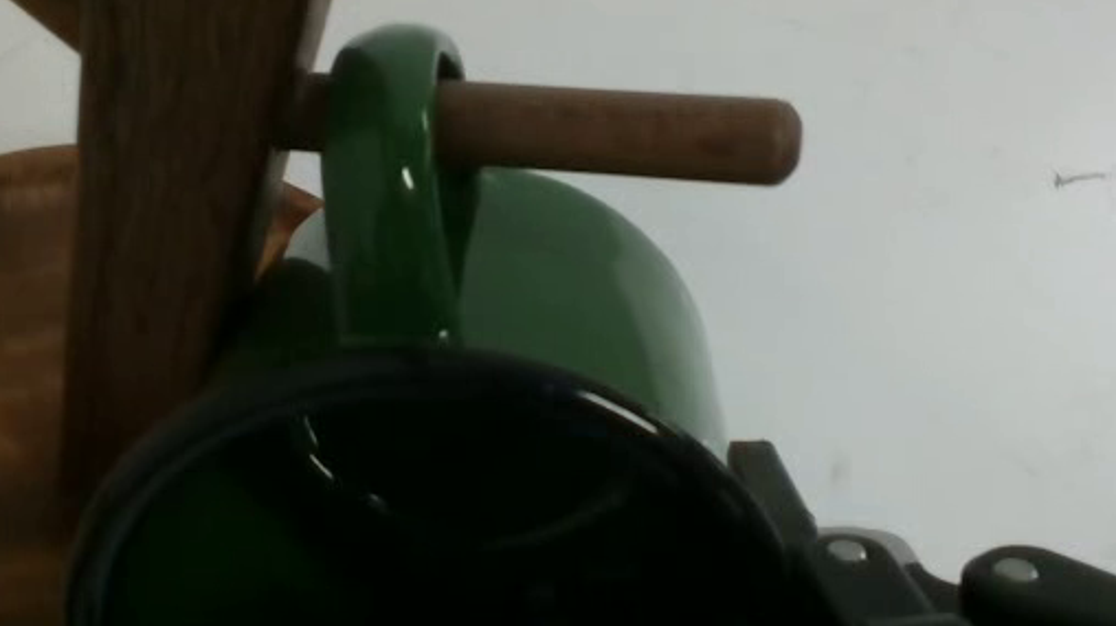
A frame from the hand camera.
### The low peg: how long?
The length of the low peg is about 4.0cm.

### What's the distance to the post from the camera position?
Relative to the camera, the post sits at a depth of 13.4cm.

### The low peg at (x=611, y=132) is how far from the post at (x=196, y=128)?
The post and the low peg sit about 4.4cm from each other.

